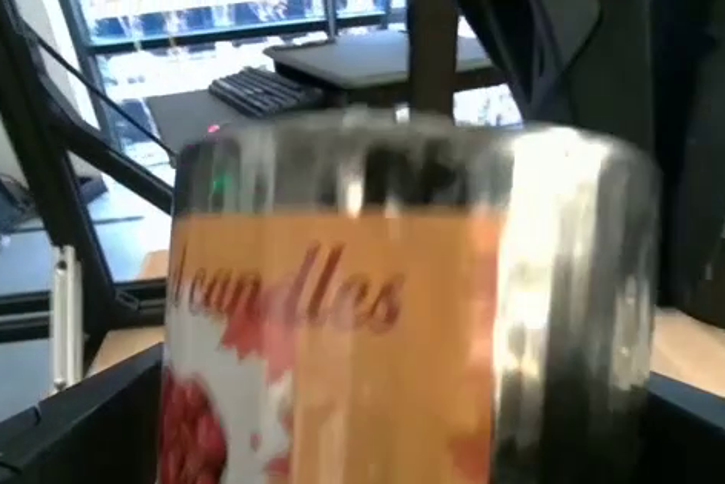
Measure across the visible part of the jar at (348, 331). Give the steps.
Real span ~ 6.7 cm
Edges: (166, 324), (651, 345)
Span in pixels = sqrt((651 - 166)**2 + (345 - 324)**2) = 485 px
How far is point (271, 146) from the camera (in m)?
0.06
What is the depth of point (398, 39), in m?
1.21
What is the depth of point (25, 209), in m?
3.04
